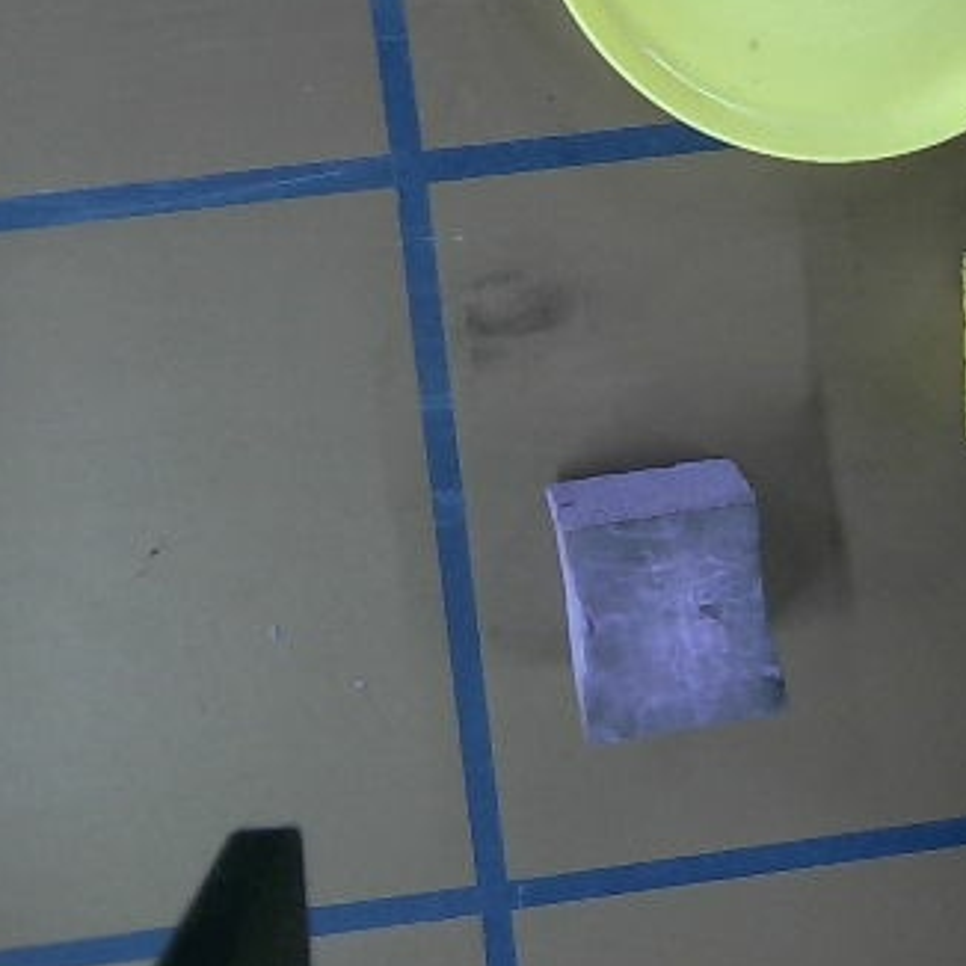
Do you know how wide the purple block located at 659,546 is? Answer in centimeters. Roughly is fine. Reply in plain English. The breadth of the purple block located at 659,546 is about 5 centimeters.
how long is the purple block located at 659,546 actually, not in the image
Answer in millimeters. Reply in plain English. The longest measurement of the purple block located at 659,546 is around 75 millimeters.
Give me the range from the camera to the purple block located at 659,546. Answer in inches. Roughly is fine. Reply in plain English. The distance from the camera to the purple block located at 659,546 is 15 inches.
